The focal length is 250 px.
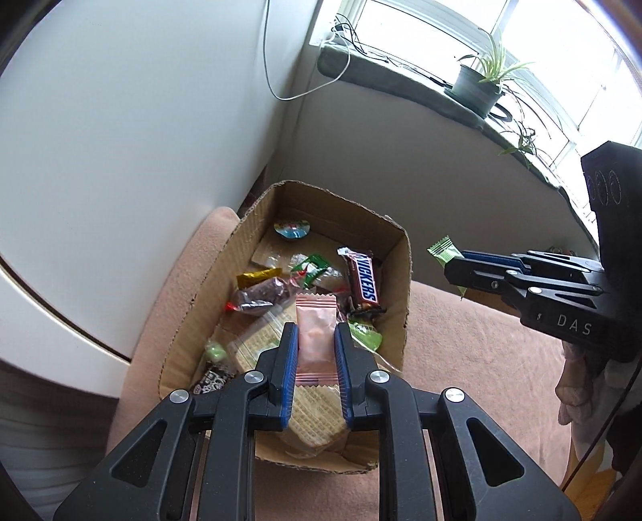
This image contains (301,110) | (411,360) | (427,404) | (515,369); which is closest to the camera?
(427,404)

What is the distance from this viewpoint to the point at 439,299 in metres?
0.319

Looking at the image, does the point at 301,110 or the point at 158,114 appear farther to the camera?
the point at 301,110

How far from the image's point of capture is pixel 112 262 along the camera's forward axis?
141 millimetres

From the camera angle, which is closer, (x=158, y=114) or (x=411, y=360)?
(x=158, y=114)

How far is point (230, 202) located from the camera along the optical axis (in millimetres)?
405

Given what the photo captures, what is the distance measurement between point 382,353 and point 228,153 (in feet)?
1.064

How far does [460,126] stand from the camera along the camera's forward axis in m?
0.471

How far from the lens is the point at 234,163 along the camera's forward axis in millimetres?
355

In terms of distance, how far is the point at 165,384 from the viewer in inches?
5.33

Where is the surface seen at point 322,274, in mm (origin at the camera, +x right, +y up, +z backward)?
(7, -9, -282)

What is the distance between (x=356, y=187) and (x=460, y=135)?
1.126ft

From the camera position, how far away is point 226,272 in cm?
21.7

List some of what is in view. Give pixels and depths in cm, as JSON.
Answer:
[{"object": "pink sachet", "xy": [315, 321], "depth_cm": 12.4}, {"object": "round foil-lidded cup", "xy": [292, 229], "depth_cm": 27.8}, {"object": "white wall", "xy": [141, 120], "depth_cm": 11.6}, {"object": "cardboard box", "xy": [201, 305], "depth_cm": 18.1}, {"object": "dark fruit packet", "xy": [263, 299], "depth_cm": 20.6}]

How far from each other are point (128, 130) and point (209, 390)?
20.7cm

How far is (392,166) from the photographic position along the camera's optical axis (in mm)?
619

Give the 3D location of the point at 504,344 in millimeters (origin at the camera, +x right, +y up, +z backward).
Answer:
(314, -129, -310)

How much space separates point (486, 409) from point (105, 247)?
45.6 centimetres
